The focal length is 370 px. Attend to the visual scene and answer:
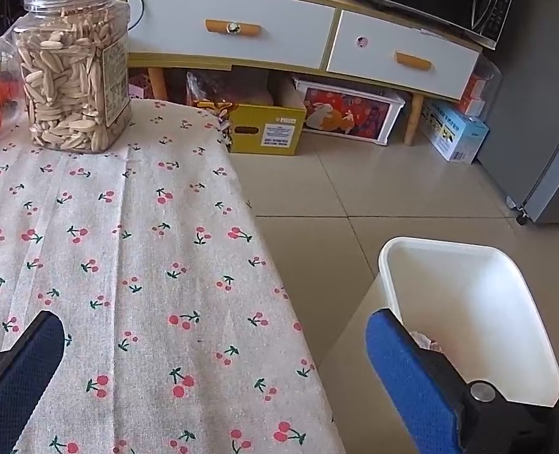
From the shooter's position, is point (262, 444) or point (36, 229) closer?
point (262, 444)

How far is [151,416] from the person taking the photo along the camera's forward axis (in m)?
0.170

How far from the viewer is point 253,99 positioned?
96.3 centimetres

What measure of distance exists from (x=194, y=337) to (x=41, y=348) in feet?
0.441

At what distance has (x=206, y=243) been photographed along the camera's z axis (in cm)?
26.8

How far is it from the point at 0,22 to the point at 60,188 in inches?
29.62

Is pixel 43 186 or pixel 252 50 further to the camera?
pixel 252 50

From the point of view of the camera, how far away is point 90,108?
0.922 feet

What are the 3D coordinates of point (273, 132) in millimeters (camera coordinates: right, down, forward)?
(-11, -226, 878)

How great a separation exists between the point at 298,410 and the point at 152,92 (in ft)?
2.782

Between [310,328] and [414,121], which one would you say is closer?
[310,328]

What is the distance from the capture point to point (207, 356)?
0.207 meters

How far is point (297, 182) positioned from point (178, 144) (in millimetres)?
551

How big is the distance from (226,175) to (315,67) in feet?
2.133

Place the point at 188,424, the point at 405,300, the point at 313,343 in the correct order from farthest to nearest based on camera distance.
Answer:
1. the point at 313,343
2. the point at 405,300
3. the point at 188,424

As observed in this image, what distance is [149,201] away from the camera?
27.7 centimetres

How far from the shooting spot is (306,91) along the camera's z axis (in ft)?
3.142

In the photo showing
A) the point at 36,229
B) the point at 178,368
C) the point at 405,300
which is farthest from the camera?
the point at 405,300

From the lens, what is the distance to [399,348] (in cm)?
9.6

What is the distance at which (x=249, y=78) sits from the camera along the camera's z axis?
100.6 centimetres

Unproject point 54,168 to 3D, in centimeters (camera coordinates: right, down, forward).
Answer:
(-19.3, -5.0, 27.7)

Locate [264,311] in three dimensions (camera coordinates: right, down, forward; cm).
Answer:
(-0.9, 5.5, 24.2)

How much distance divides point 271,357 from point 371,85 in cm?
95.5
